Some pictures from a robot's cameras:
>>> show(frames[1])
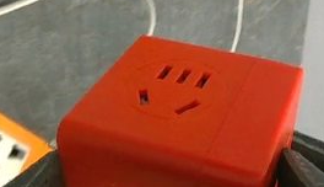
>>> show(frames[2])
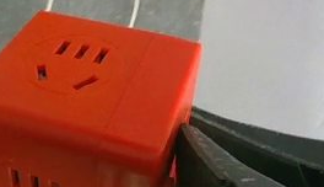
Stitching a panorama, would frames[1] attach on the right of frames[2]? no
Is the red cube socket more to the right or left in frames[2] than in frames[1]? left
